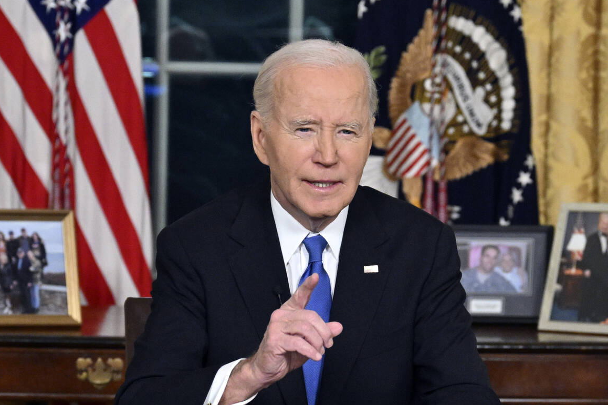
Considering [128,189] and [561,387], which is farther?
[128,189]

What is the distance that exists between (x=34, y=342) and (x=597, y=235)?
209 centimetres

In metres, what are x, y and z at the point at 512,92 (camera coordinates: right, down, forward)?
(0.87, -0.46, 6.35)

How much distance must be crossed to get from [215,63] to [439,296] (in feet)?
11.1

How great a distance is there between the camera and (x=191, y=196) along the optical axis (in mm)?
7081

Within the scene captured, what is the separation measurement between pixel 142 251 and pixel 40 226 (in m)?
0.84

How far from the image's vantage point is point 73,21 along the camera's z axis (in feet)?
21.2

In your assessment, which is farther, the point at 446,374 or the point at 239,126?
the point at 239,126

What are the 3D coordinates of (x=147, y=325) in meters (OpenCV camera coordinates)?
(-0.37, 0.29, 3.59)

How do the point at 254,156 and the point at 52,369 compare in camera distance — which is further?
the point at 254,156

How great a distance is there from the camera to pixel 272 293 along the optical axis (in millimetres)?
3650

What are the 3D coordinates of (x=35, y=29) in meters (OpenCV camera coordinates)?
(-1.11, -0.72, 6.33)

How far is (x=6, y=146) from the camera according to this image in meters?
6.35

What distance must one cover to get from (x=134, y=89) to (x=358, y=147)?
121 inches

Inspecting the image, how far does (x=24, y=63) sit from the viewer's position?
20.8 feet

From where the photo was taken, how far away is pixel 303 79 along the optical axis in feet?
11.4

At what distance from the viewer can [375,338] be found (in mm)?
3659

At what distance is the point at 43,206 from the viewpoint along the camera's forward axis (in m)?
6.40

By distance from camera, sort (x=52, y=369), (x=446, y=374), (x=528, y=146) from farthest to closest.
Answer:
(x=528, y=146) → (x=52, y=369) → (x=446, y=374)

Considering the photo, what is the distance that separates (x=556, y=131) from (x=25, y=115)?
2218 mm

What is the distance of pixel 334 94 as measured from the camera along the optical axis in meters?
3.45

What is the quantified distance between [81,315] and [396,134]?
1.56 m

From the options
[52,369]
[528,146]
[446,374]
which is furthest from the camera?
[528,146]
